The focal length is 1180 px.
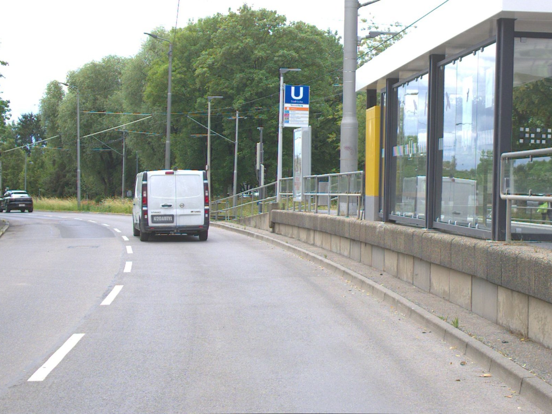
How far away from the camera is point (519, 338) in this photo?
10873 millimetres

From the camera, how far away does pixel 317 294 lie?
1684 cm

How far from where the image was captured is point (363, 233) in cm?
2122

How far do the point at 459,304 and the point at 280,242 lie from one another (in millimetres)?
16849

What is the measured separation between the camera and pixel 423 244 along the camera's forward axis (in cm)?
1579

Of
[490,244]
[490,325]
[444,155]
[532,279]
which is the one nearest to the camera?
[532,279]

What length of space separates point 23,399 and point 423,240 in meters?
8.18

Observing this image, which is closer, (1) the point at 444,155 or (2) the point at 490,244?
(2) the point at 490,244

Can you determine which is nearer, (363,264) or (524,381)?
(524,381)

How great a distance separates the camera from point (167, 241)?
3208 centimetres

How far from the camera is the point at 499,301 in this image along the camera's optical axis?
1193 cm

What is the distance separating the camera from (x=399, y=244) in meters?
17.6

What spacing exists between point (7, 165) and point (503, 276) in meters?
39.0

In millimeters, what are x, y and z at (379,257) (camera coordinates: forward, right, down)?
(20243, 1770, 852)

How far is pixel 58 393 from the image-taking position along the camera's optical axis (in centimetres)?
888

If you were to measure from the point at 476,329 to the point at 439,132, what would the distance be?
15.3ft

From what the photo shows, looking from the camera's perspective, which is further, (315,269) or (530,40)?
(315,269)

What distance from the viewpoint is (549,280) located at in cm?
952

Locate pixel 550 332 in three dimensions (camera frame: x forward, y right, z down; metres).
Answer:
(9.95, 2.31, 1.05)

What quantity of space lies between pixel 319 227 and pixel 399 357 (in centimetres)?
1681

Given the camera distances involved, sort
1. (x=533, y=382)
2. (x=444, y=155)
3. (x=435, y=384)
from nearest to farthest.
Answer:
(x=533, y=382)
(x=435, y=384)
(x=444, y=155)

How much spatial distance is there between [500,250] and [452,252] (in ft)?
7.71

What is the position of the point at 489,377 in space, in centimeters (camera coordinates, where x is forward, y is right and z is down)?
(952, 172, 137)
